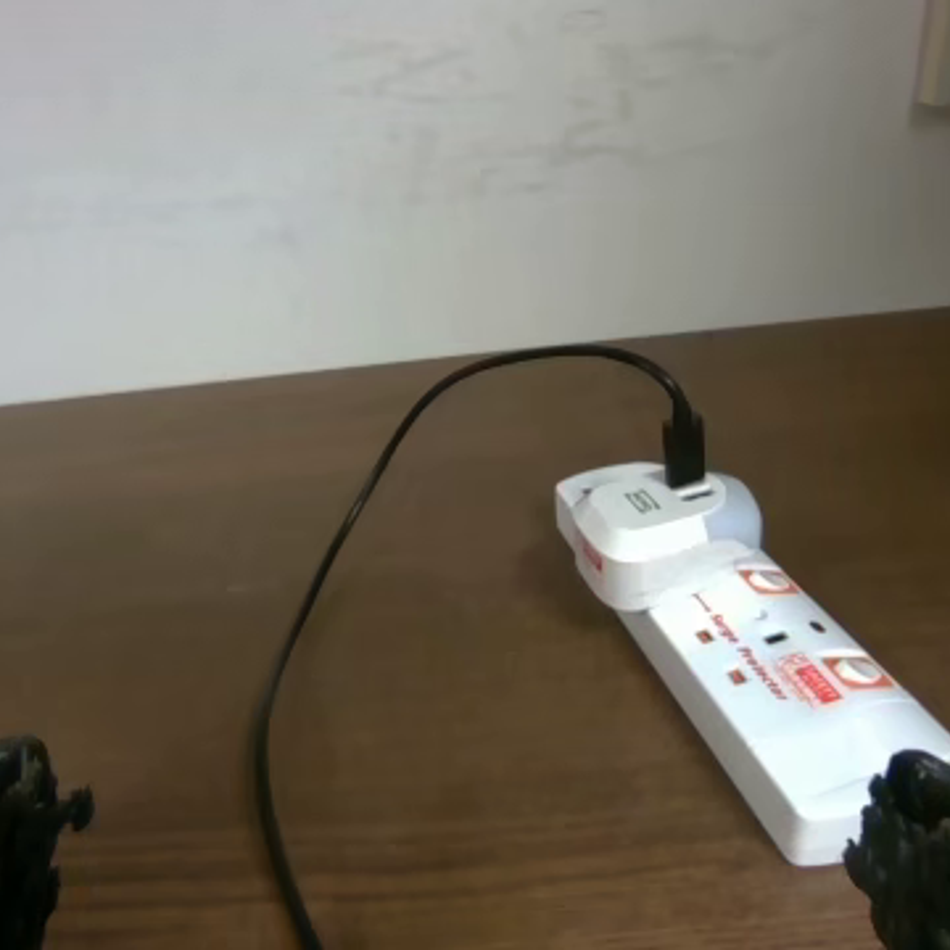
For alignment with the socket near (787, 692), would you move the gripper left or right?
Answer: Going by the photo, right.
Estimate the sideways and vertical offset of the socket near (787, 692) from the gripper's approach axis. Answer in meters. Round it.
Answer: Move the gripper 0.10 meters right and 0.11 meters down.
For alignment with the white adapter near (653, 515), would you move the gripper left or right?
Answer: Going by the photo, right.
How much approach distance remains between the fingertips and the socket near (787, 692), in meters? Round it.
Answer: 0.16 meters from the fingertips.
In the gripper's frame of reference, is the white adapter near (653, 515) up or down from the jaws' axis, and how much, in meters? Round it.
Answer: Shift 0.08 meters down.
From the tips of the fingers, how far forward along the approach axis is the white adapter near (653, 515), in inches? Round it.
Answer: Approximately 9 inches.
